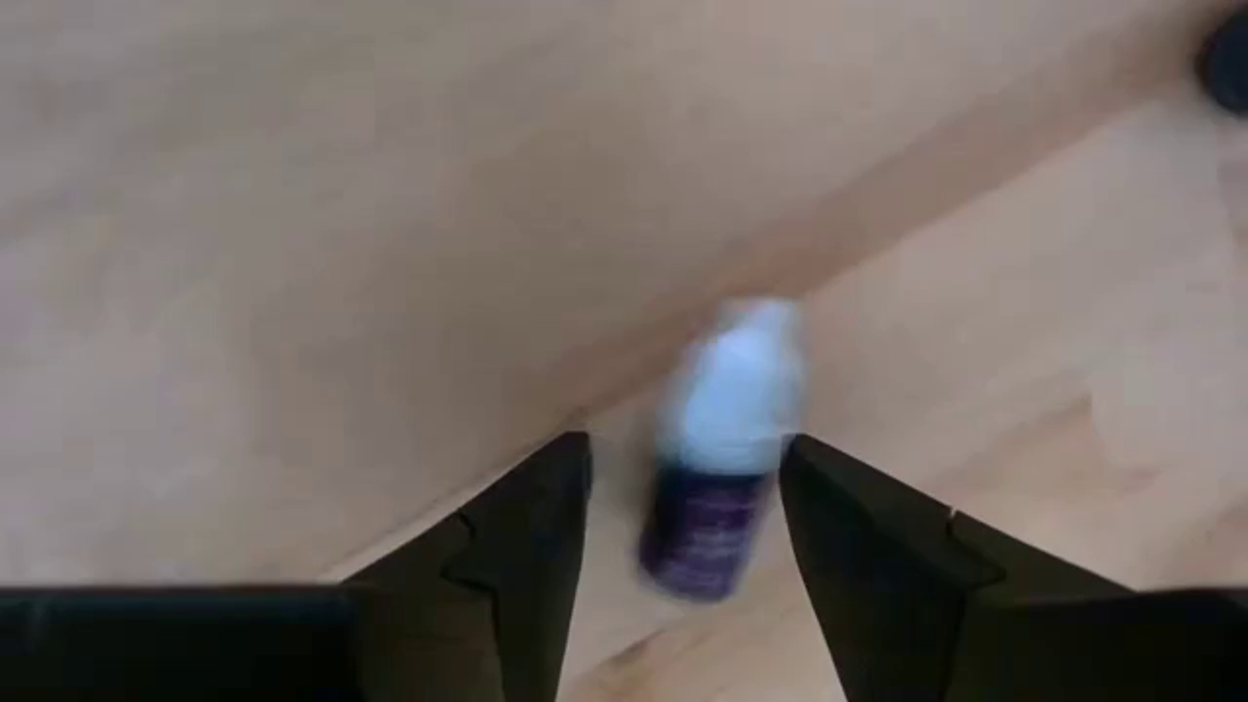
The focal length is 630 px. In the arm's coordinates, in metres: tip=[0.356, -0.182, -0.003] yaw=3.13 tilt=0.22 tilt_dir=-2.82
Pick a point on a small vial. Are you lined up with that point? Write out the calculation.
Small vial: at (726, 418)
Going straight down, the gripper lands at: (687, 467)
Offset right in the picture: about 0.007 m
Offset up in the picture: about 0.009 m
Picture right, in the arm's axes = (cos(yaw), sin(yaw)) = (cos(3.13), sin(3.13)) = (-1.000, 0.012)
Picture up, in the arm's axes = (-sin(yaw), cos(yaw)) = (-0.012, -1.000)
Move = offset right * picture right + offset up * picture up = 0.007 * (-1.000, 0.012) + 0.009 * (-0.012, -1.000) = (-0.007, -0.009) m
New position = tip + move = (0.356, -0.182) + (-0.007, -0.009) = (0.349, -0.191) m
Distance to move = sqrt((-0.007)^2 + (-0.009)^2) = 0.011 m
Lined up (within 0.02 m)? 0.011 < 0.02, so yes
